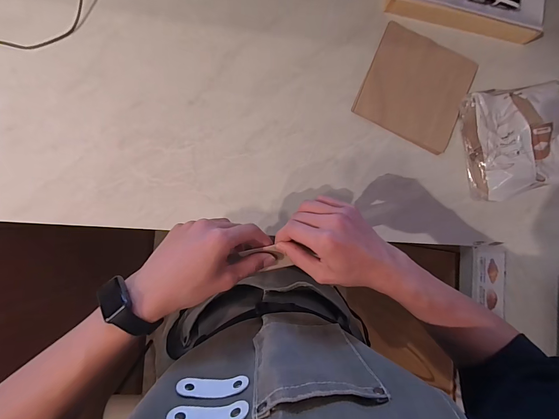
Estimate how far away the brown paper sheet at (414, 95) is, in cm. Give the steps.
Endpoints: (369, 66), (459, 111)
Real size ≈ 20.2 cm
Size in the image = sqrt((459 - 369)^2 + (111 - 66)^2) = 101 px
Focal length ≈ 280 px
Distance from the camera = focal length * real size / size in the image = 280 * 20.2 / 101 = 56.0 cm
